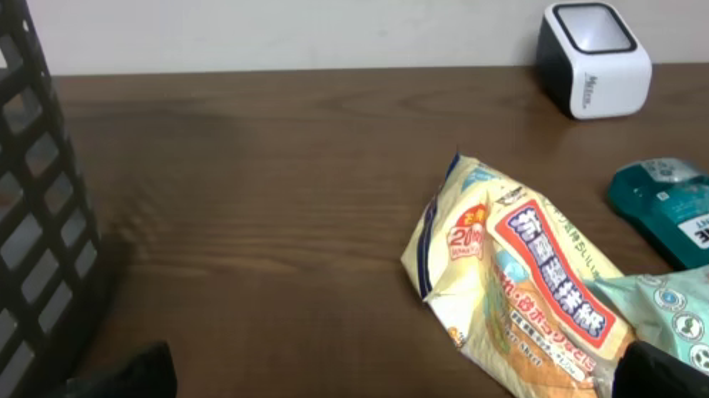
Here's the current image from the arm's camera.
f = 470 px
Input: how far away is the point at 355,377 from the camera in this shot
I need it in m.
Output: 0.255
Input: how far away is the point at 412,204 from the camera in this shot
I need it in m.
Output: 0.369
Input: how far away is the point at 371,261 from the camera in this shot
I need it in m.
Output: 0.323
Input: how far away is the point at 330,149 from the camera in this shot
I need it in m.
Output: 0.440
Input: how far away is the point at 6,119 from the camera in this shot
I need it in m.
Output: 0.205
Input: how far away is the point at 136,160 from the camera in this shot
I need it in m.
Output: 0.440
